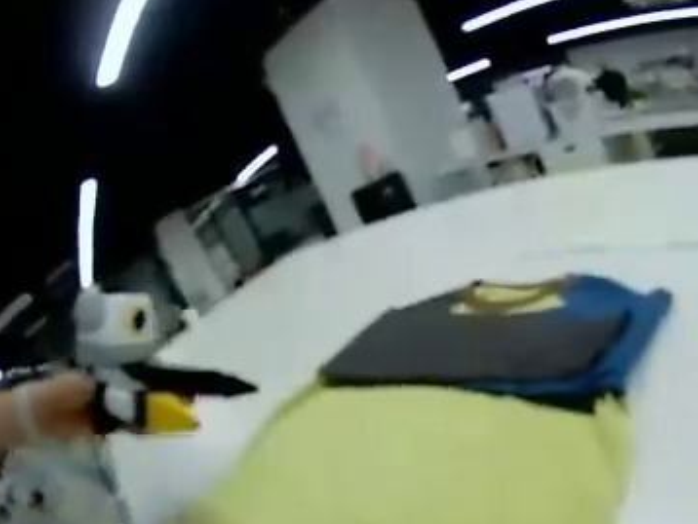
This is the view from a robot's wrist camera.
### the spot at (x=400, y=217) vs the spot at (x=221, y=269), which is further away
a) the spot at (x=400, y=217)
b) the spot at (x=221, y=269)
b

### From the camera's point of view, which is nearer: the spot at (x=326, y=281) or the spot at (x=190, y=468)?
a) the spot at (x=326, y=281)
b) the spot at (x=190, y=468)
b

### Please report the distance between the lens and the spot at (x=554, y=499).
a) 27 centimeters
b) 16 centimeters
b

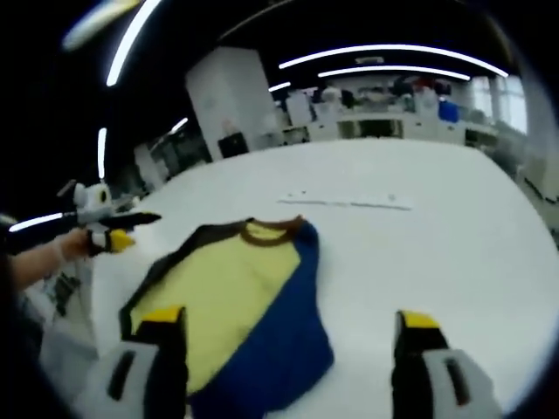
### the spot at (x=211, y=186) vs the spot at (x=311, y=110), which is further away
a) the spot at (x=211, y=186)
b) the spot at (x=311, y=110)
b

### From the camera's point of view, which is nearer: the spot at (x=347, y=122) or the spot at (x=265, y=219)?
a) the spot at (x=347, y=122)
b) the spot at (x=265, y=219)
b

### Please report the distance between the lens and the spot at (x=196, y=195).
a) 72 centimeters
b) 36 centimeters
a

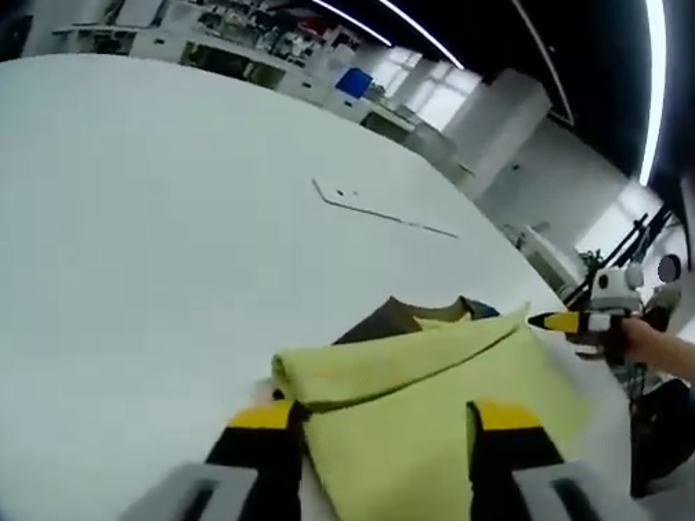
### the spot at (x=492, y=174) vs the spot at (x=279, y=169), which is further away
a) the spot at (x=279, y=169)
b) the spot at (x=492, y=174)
b

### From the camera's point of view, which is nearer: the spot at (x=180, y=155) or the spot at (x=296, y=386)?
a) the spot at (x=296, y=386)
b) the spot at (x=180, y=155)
a

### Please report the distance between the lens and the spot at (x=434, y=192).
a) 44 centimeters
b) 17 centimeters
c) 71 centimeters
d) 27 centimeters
c

